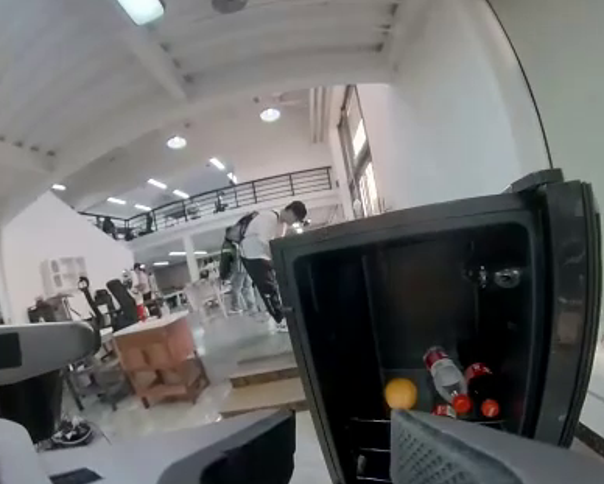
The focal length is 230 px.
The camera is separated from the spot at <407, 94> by 2.1 metres.
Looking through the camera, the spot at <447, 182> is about 1.7 metres away.
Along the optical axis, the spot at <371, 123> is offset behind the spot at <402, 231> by 3.0 metres.
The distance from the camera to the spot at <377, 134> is 3.1 metres.
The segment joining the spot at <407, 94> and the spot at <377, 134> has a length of 1.1 metres.
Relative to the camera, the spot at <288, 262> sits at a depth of 0.4 metres.
